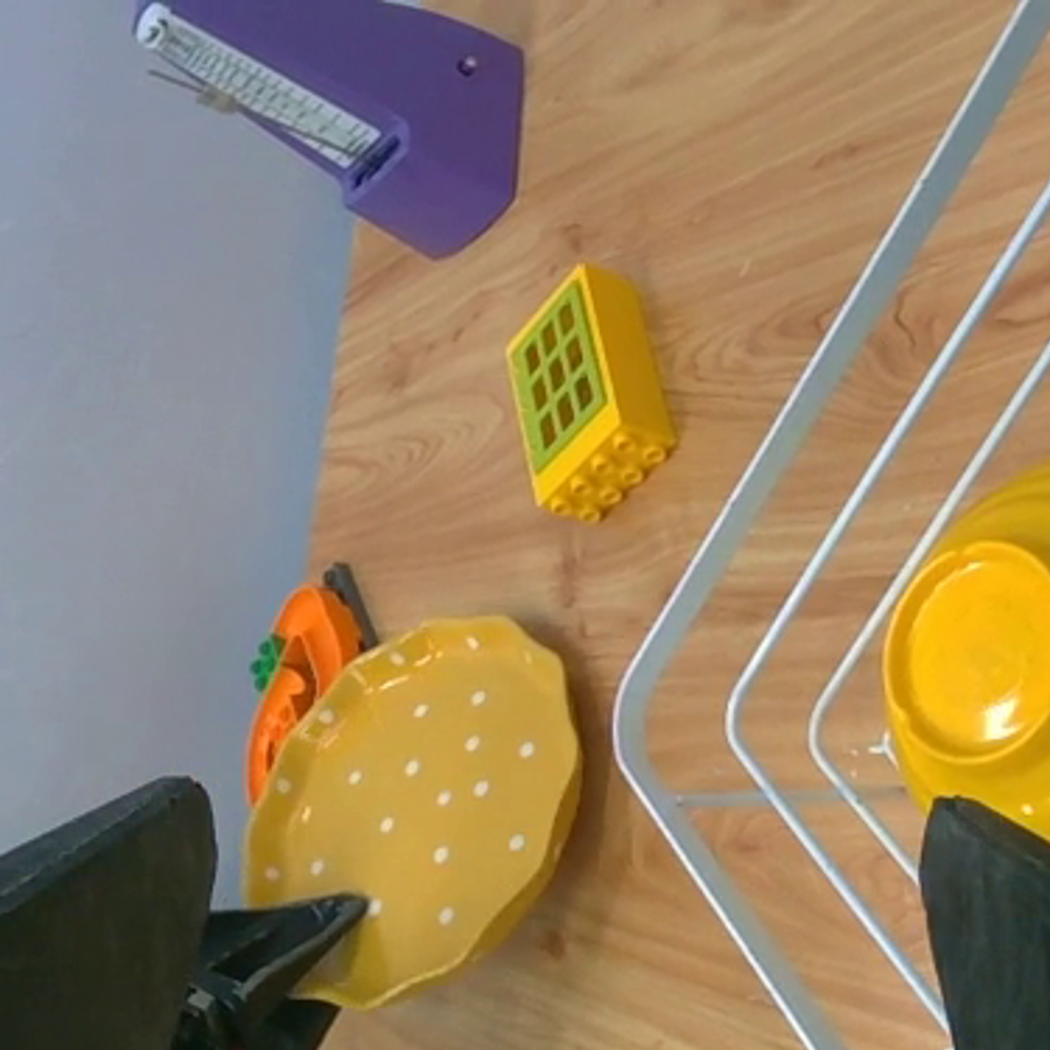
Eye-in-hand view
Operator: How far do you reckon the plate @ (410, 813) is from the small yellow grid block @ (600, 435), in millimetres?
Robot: 202 millimetres.
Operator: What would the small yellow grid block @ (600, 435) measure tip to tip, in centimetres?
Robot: 10 centimetres.
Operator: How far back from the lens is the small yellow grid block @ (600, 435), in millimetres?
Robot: 512 millimetres.
